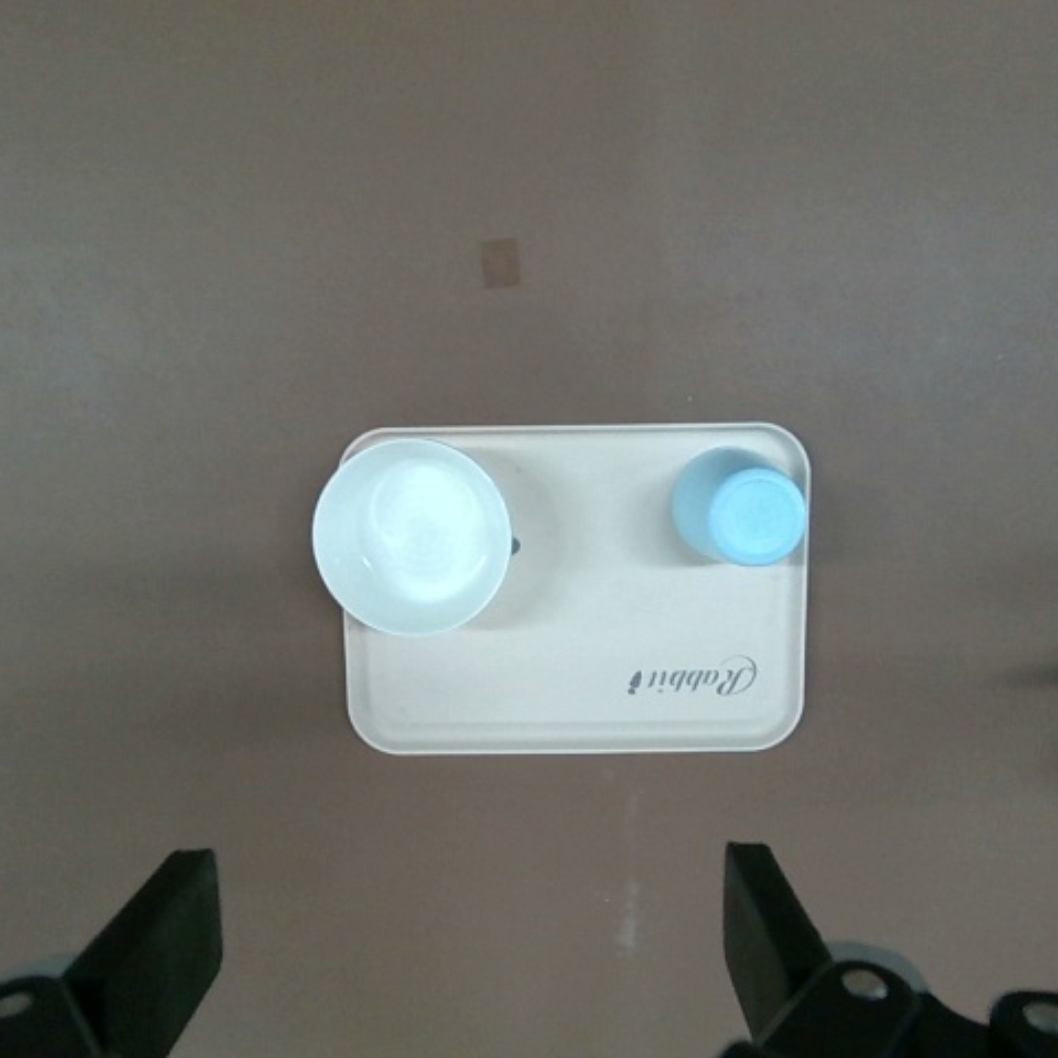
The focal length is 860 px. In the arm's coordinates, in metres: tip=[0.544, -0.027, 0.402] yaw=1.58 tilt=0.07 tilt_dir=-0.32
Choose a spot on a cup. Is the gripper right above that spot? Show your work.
Cup: at (735, 508)
Spot straight below the gripper: (527, 540)
Error right in the picture: about 0.118 m
Error up in the picture: about 0.029 m
Picture right, in the arm's axes = (cos(yaw), sin(yaw)) = (cos(1.58), sin(1.58)) = (-0.009, 1.000)
Picture up, in the arm's axes = (-sin(yaw), cos(yaw)) = (-1.000, -0.009)
Move = error right * picture right + error up * picture up = 0.118 * (-0.009, 1.000) + 0.029 * (-1.000, -0.009) = (-0.030, 0.118) m
Target = tip + move = (0.544, -0.027) + (-0.030, 0.118) = (0.514, 0.091) m
Distance to move = sqrt((-0.030)^2 + 0.118^2) = 0.122 m
Lined up (within 0.02 m)? 0.122 >= 0.02, so no
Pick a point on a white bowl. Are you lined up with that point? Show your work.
White bowl: at (413, 530)
Spot straight below the gripper: (527, 540)
Error right in the picture: about -0.073 m
Error up in the picture: about 0.010 m
Picture right, in the arm's axes = (cos(yaw), sin(yaw)) = (cos(1.58), sin(1.58)) = (-0.009, 1.000)
Picture up, in the arm's axes = (-sin(yaw), cos(yaw)) = (-1.000, -0.009)
Move = error right * picture right + error up * picture up = -0.073 * (-0.009, 1.000) + 0.010 * (-1.000, -0.009) = (-0.009, -0.073) m
Target = tip + move = (0.544, -0.027) + (-0.009, -0.073) = (0.535, -0.100) m
Distance to move = sqrt((-0.009)^2 + (-0.073)^2) = 0.074 m
Lined up (within 0.02 m)? 0.074 >= 0.02, so no
